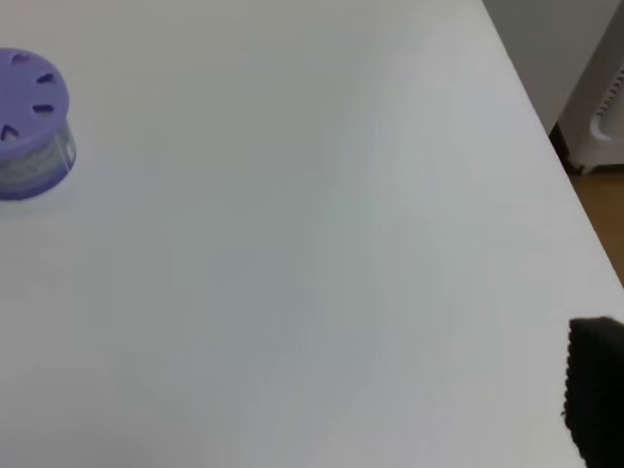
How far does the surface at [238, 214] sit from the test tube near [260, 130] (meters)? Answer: No test tube in view, so I can't say.
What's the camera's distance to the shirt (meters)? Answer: The camera can't see the shirt from here.
